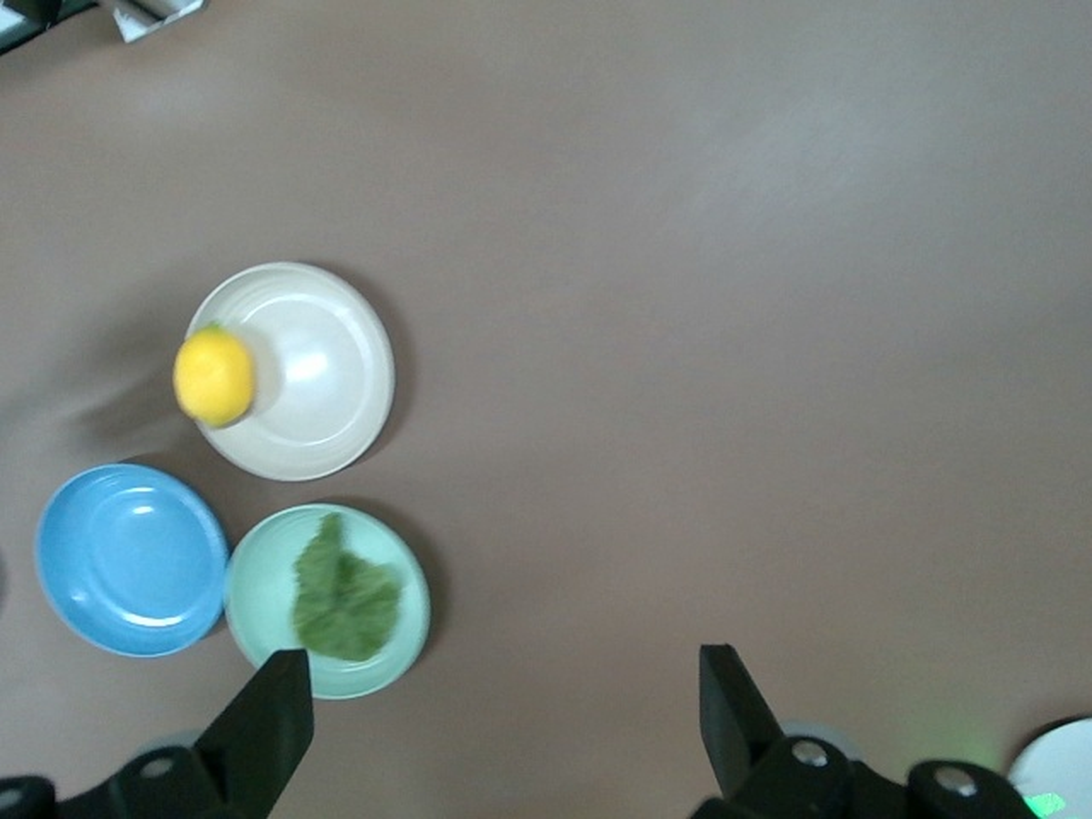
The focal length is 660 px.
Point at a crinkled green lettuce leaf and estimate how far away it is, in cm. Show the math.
Pixel: (347, 596)
Opposite edges: (300, 556), (381, 646)
Apparent size = sqrt((381 - 300)**2 + (646 - 556)**2) = 121 px
Real size ~ 11.6 cm
Distance = focal length * real size / apparent size = 660 * 11.6 / 121 = 63.3 cm
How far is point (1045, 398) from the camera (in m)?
0.565
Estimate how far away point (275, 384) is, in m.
0.612
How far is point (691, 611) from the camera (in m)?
0.620
